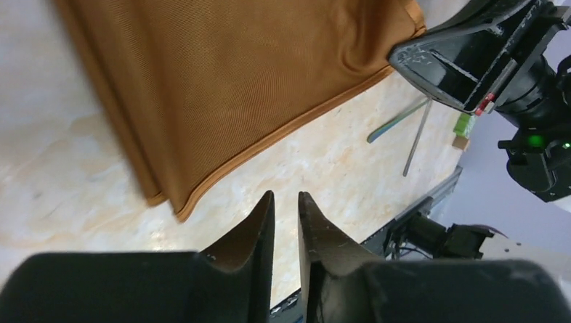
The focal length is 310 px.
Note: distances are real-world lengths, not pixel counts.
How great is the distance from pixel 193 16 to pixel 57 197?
0.107 meters

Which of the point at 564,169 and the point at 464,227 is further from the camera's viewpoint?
the point at 464,227

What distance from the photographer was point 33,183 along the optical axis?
0.446 ft

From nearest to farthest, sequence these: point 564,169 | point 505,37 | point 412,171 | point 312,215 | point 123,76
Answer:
point 312,215 < point 123,76 < point 505,37 < point 564,169 < point 412,171

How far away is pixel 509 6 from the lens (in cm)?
23.4

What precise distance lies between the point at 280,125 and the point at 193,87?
0.266ft

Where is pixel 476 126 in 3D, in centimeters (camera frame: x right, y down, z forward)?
(47.5, -8.7, 76.9)

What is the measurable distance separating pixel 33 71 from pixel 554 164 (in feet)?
1.339

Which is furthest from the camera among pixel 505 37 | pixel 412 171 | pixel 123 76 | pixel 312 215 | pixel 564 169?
pixel 412 171

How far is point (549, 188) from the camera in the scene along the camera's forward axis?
319mm

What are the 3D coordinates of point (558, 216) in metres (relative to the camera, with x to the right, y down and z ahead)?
(0.618, 0.125, 0.700)

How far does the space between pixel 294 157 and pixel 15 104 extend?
18.7 centimetres

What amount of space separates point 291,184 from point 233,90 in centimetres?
11.9

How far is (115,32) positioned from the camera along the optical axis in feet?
0.431

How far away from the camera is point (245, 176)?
233 millimetres

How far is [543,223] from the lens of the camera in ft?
2.379

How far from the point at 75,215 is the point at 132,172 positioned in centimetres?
3.3

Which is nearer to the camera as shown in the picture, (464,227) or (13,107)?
(13,107)

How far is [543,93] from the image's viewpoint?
276mm

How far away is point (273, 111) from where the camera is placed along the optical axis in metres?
0.222

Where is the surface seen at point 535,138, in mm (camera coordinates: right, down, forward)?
(252, -24, 312)

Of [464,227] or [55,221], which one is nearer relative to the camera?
[55,221]

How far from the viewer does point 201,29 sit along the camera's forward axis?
6.20 inches
